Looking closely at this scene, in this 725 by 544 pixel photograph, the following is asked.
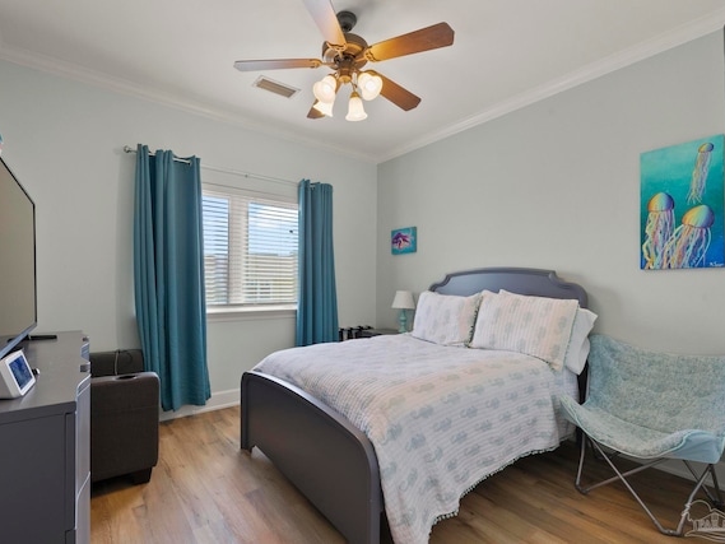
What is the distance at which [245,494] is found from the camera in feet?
6.57

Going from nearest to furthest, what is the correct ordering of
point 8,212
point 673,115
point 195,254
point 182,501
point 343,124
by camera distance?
point 8,212, point 182,501, point 673,115, point 195,254, point 343,124

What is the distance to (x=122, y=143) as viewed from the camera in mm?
2834

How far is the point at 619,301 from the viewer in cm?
259

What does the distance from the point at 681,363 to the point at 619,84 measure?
73.1 inches

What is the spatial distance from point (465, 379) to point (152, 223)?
2577 mm

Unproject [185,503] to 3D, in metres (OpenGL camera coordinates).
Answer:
(-0.94, -1.23, -1.91)

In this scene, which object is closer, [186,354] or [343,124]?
[186,354]

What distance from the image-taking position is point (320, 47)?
2.42 m

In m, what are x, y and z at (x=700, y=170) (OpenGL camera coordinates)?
(1.98, 0.60, -2.27)

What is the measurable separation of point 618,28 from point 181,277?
3.51 meters

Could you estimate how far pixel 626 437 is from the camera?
6.59 ft

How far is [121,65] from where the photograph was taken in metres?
2.56

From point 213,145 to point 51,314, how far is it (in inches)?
73.0

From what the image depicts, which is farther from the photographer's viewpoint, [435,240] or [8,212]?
[435,240]

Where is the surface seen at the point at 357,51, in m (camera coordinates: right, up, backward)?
(-0.03, 1.19, -1.99)

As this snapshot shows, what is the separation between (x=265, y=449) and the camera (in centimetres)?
228

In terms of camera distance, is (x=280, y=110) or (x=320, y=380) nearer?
(x=320, y=380)

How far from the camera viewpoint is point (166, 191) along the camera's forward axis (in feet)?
9.57

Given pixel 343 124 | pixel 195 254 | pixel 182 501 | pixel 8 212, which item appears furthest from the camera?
pixel 343 124

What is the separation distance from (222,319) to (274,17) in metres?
2.42

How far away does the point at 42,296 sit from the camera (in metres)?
2.52

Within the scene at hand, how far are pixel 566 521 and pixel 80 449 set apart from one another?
2.13 m
